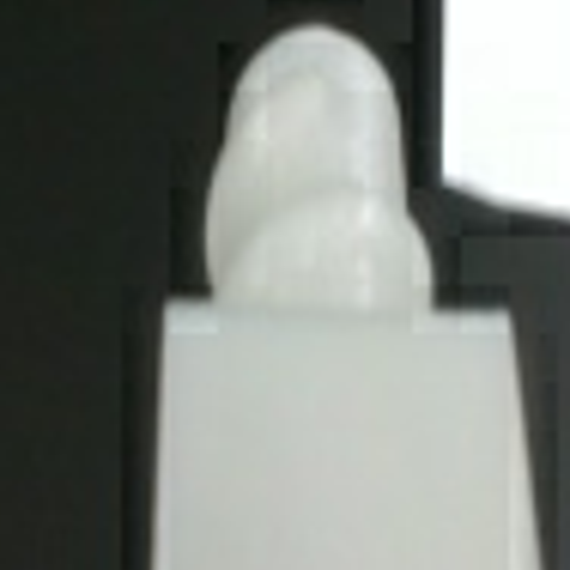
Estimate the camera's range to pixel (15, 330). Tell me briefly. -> Along the camera's viewing axis, pixel (15, 330) is 189 millimeters out.
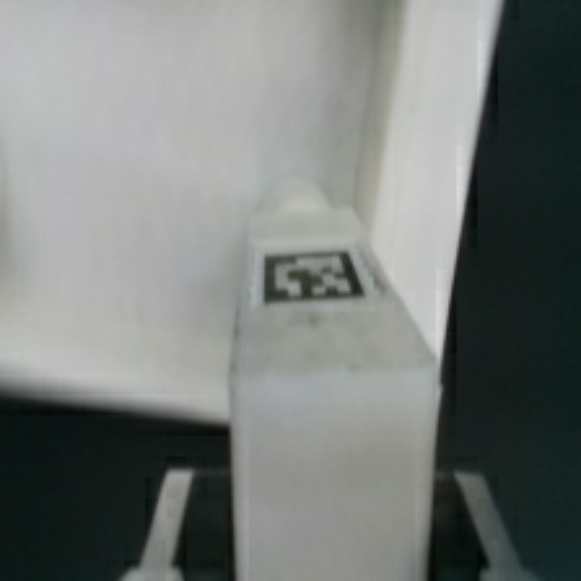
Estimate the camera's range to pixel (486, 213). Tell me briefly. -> Along the camera's viewing axis, pixel (486, 213) is 157 millimeters out.
